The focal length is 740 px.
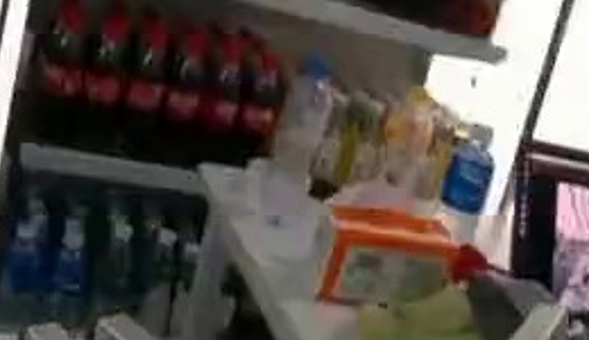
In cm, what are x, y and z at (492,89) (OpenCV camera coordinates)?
(55.9, -22.7, 207.8)

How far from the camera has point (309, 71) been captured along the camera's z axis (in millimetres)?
964

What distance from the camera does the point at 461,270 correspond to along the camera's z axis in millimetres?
881

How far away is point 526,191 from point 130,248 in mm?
851

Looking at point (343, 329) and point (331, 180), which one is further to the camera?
point (331, 180)

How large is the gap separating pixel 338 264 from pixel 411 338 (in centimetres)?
13.3

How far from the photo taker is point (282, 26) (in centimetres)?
168.5

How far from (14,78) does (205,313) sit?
478 mm

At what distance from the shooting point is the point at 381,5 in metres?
1.448

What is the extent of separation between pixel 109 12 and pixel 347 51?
0.652 metres

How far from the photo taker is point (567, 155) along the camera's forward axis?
70.4cm

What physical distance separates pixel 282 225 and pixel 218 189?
0.457 ft

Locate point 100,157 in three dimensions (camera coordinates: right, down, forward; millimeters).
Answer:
(-329, -22, 1263)

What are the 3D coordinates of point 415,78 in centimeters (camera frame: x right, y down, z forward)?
(30.8, -23.3, 187.2)

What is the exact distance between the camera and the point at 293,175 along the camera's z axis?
992 millimetres

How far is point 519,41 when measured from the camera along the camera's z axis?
7.153 feet

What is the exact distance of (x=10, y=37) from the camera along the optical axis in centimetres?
107.5

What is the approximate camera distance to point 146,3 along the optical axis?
1535 mm

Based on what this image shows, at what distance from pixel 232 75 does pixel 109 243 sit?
1.213ft

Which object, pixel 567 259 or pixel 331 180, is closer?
pixel 567 259
